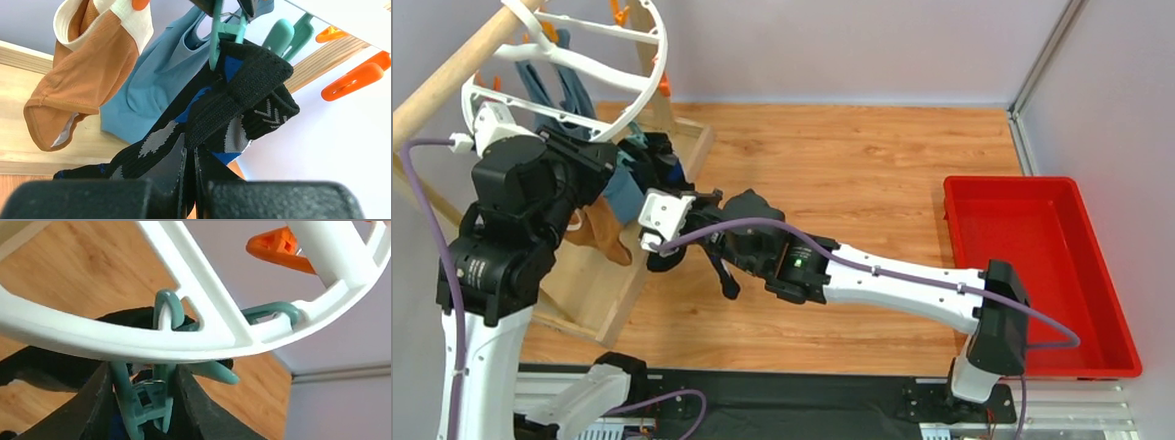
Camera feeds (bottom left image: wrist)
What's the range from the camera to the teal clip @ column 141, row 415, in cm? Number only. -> 14.1
